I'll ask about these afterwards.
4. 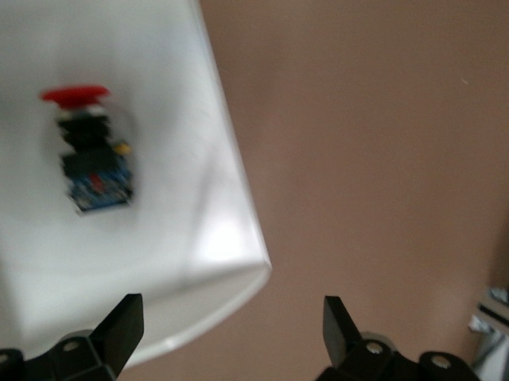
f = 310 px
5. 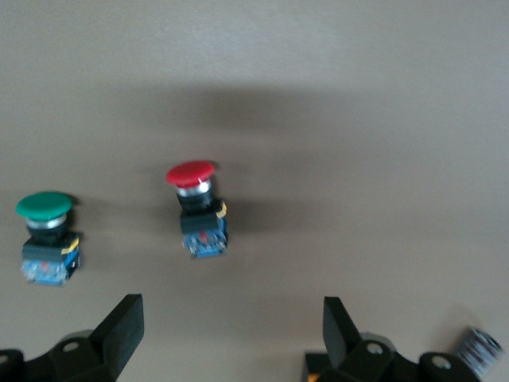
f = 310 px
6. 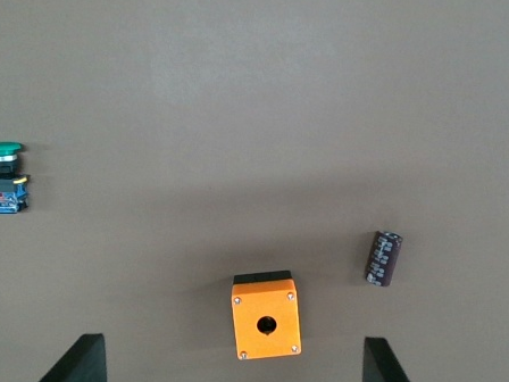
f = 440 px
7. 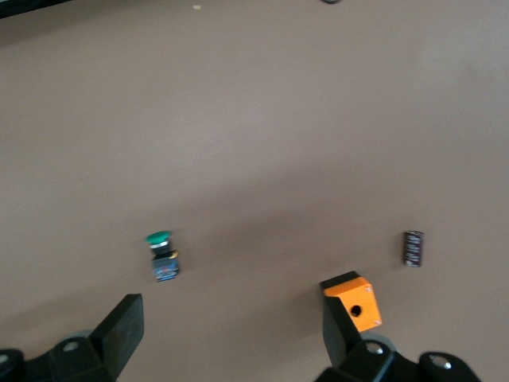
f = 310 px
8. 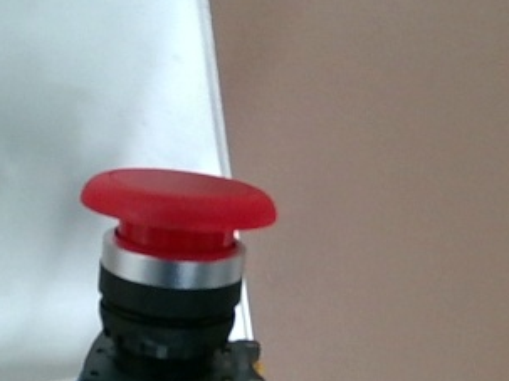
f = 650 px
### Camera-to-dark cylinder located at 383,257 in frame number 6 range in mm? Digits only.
518

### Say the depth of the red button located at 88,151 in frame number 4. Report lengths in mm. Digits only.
219

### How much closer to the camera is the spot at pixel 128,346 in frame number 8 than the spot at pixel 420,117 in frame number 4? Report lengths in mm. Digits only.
297

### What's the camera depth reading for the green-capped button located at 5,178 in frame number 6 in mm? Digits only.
493

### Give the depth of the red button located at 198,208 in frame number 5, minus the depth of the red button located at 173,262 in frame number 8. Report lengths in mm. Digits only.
130

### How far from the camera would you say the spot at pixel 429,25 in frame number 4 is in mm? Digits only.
403

